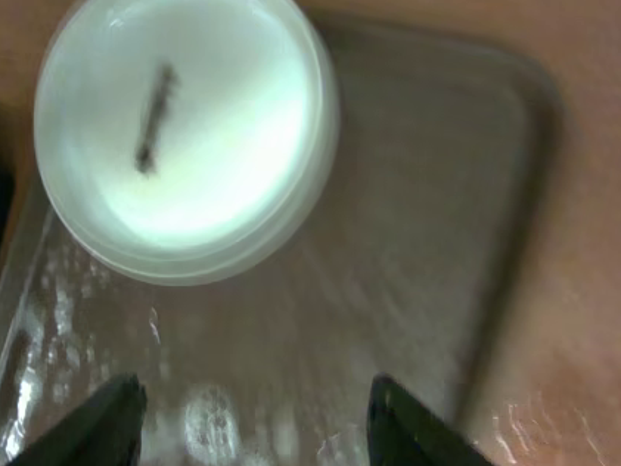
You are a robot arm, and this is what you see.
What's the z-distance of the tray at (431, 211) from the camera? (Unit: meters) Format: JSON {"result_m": 0.280}
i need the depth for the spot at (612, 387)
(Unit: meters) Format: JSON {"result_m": 0.261}
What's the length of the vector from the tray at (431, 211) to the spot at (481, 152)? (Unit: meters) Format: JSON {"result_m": 0.042}
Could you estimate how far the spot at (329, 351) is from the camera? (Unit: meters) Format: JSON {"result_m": 0.281}
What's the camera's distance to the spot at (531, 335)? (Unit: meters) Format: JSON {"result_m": 0.268}
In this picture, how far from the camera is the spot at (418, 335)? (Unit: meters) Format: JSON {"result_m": 0.275}
